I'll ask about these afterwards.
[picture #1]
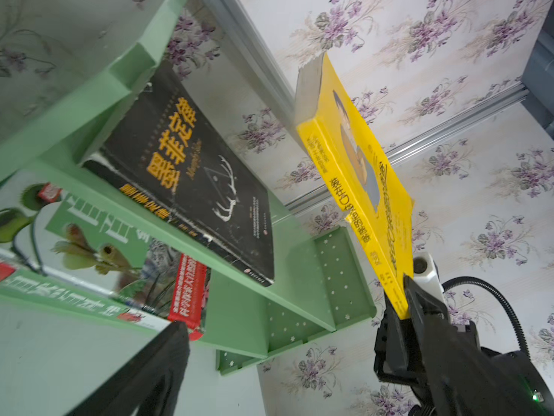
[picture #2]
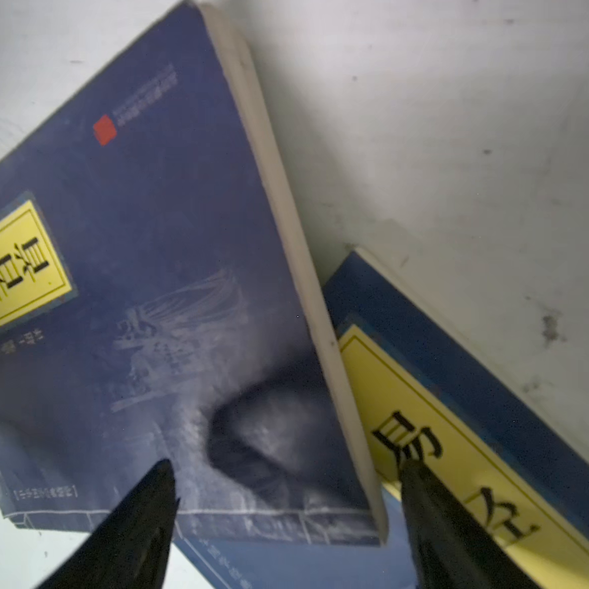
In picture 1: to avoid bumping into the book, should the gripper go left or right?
Right.
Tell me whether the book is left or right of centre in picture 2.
Left.
